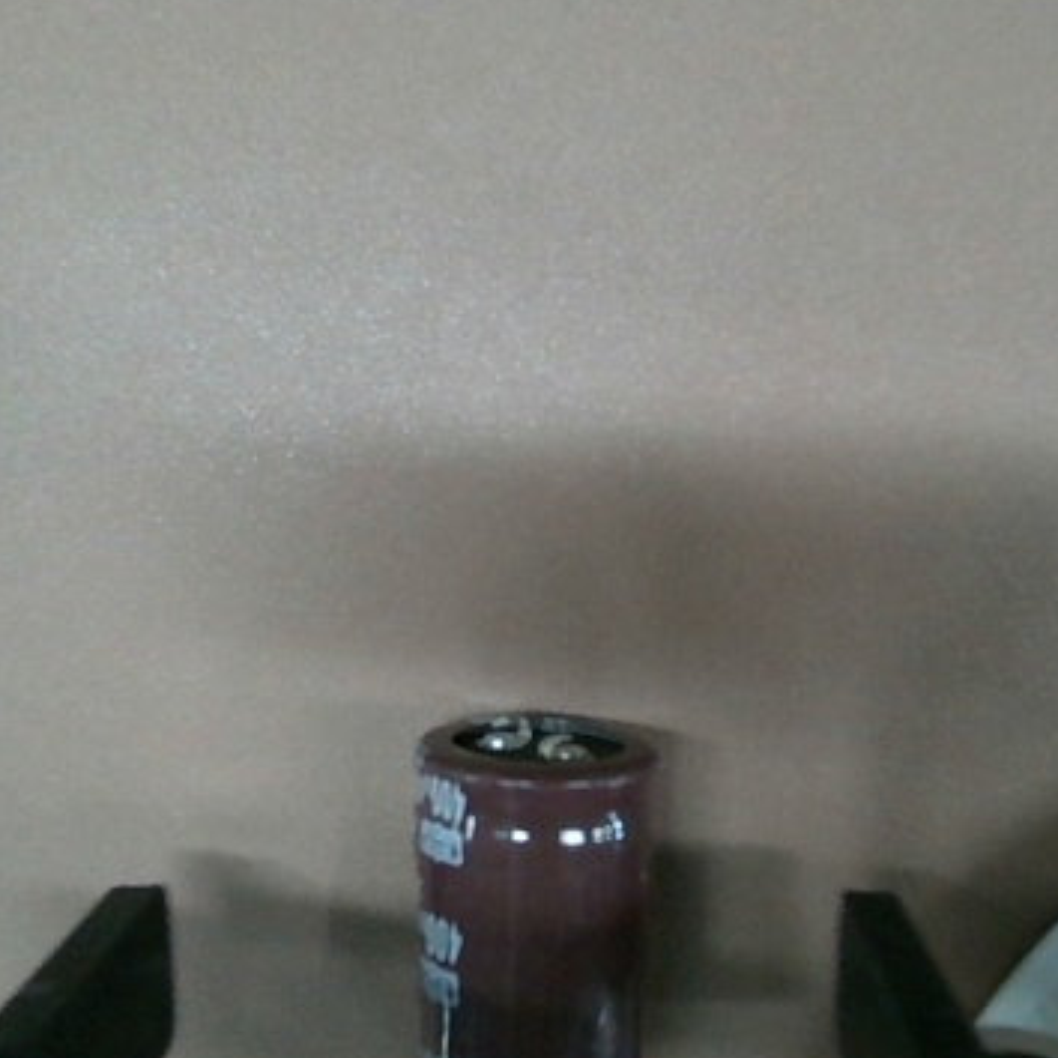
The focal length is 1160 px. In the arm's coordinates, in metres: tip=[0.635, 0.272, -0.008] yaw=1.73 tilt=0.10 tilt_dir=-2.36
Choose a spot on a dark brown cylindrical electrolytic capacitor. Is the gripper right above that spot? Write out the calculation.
Dark brown cylindrical electrolytic capacitor: at (527, 969)
Where the gripper would land: (504, 955)
Error right in the picture ≈ 0.007 m
Error up in the picture ≈ 0.010 m
Picture right, in the arm's axes = (cos(yaw), sin(yaw)) = (cos(1.73), sin(1.73)) = (-0.159, 0.987)
Picture up, in the arm's axes = (-sin(yaw), cos(yaw)) = (-0.987, -0.159)
Move = error right × picture right + error up × picture up = 0.007 × (-0.159, 0.987) + 0.010 × (-0.987, -0.159) = (-0.011, 0.005) m
Target = tip + move = (0.635, 0.272) + (-0.011, 0.005) = (0.624, 0.277) m
Distance to move = √((-0.011)² + 0.005²) = 0.012 m
Lined up (within 0.02 m)? 0.012 < 0.02, so yes
